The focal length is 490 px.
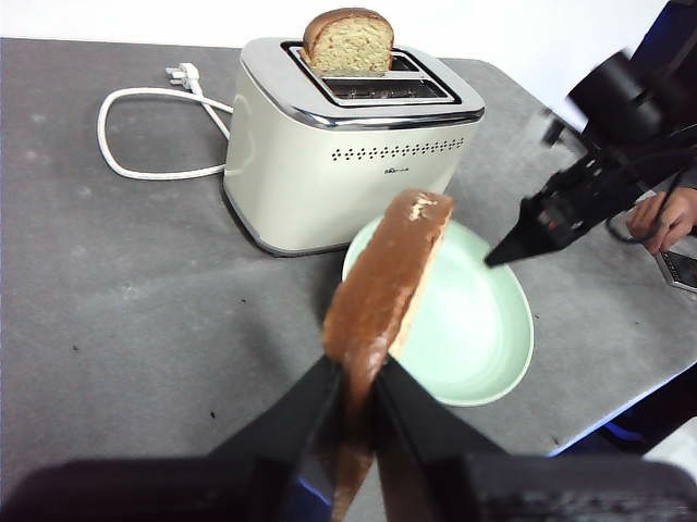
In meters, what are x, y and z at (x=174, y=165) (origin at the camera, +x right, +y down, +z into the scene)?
(-0.218, -0.116, 0.594)

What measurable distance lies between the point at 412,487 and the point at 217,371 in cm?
36.6

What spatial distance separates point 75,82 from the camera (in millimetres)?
653

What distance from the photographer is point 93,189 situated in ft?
1.732

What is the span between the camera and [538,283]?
2.105ft

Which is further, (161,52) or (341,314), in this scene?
(161,52)

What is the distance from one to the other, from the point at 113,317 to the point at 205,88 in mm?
432

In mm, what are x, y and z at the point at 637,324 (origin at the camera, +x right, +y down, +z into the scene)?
(363, 81, 643)

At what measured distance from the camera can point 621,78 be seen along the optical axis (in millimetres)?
389

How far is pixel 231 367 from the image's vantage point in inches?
16.89

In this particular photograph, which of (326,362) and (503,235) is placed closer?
(326,362)

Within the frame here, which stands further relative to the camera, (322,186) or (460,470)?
(322,186)

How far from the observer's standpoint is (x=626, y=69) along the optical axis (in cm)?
38.9

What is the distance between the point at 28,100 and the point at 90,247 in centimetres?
26.3

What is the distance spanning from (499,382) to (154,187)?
1.381 ft

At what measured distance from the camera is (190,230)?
20.78 inches

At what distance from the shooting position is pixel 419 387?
0.103 meters

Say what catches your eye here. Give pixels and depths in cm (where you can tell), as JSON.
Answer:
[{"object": "white cord", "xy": [102, 127]}, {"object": "bread", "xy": [387, 272], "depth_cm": 12.0}, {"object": "toaster", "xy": [327, 163], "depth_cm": 44.2}, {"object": "plate", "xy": [479, 326], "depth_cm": 51.5}]
